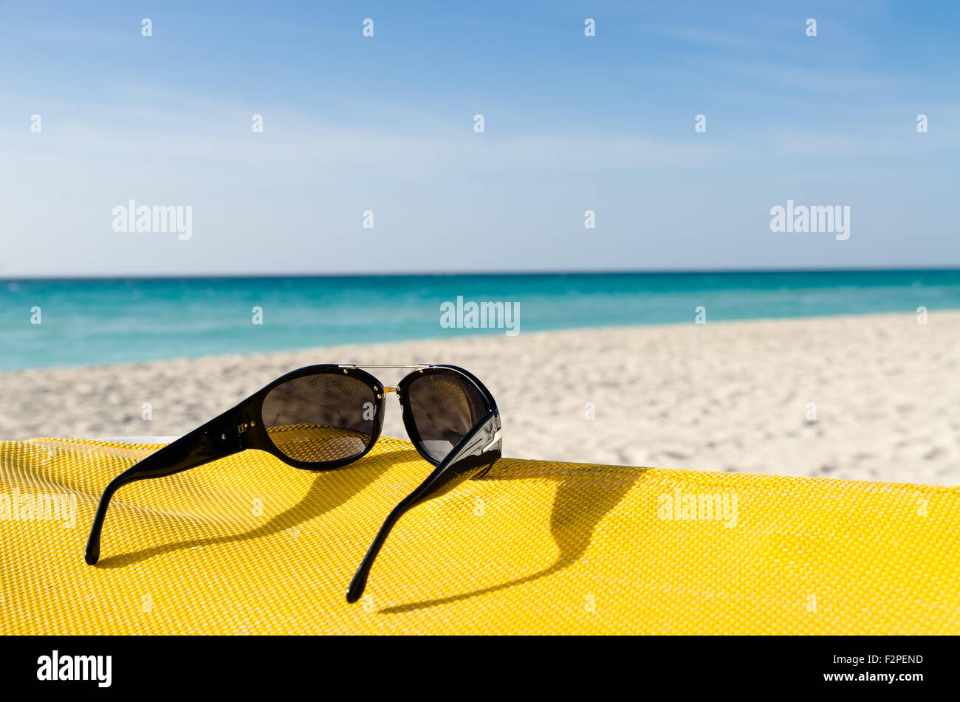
Does the sunglass lens at (320, 417) stretch wider than 8 centimetres?
[A] Yes
[B] No
[B]
gripper aperture needed for the sunglasses at (342, 433)?
[A] 20.4 centimetres
[B] 6.7 centimetres
[C] 11.7 centimetres
[D] 35.8 centimetres
[C]
In the actual world, the sunglass lens at (320, 417) is how far from the sunglasses at (342, 433)?
[A] 1.4 centimetres
[B] 2.4 centimetres
[C] 4.2 centimetres
[D] 7.3 centimetres
[A]
How far back from the lens is the sunglass lens at (320, 417)?
[A] 47.6 centimetres
[B] 22.4 centimetres
[A]
distance camera the sunglasses at (342, 433)
[A] 82.8 centimetres
[B] 47.9 centimetres
[B]
